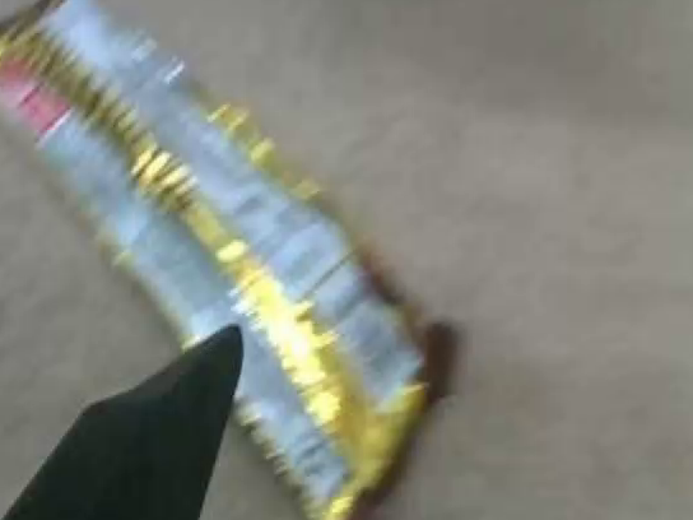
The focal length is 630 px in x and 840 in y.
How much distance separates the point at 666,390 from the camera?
0.793 feet

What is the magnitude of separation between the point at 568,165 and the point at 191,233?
0.170 meters

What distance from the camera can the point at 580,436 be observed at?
22.7 centimetres

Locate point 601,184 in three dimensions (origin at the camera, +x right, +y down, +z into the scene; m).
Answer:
(0.122, -0.027, 0.285)

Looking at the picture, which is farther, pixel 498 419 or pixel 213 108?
pixel 213 108

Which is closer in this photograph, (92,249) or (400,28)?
(92,249)

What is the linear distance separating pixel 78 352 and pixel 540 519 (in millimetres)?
156

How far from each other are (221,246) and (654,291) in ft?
0.601

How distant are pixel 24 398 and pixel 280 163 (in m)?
0.104

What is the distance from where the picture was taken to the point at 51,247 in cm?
22.3

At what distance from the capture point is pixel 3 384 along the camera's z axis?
202mm

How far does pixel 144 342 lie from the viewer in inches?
8.43

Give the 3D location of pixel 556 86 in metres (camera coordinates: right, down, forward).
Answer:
(0.107, -0.067, 0.308)

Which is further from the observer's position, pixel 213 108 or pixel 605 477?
pixel 213 108

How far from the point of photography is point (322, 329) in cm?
21.9

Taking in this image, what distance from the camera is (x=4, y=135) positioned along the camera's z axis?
23.8cm

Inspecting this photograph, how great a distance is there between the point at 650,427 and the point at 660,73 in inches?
6.74

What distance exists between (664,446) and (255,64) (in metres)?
0.204

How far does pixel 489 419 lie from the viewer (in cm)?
22.3

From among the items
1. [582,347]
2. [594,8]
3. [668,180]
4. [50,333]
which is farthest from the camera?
[594,8]

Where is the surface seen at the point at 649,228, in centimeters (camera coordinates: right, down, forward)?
(14.3, -1.1, 27.9)

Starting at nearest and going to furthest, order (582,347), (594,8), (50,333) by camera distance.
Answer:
(50,333), (582,347), (594,8)

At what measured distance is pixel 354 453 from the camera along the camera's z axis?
0.675 ft
